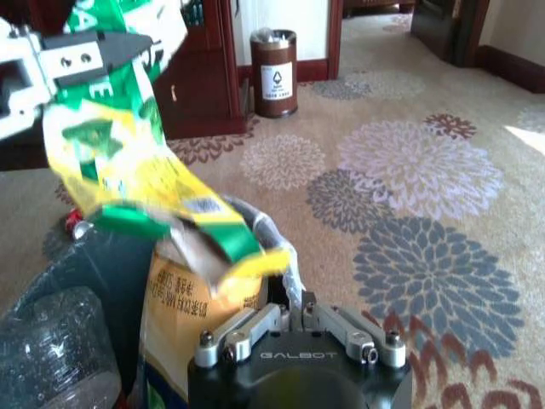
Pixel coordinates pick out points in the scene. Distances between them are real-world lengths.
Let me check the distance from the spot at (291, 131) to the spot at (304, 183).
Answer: 1.1 ft
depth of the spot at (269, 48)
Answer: 4.0 ft
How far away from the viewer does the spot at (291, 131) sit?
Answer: 4.1 ft
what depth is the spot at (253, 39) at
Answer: 4.1 ft
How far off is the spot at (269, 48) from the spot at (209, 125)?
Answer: 1.2 ft
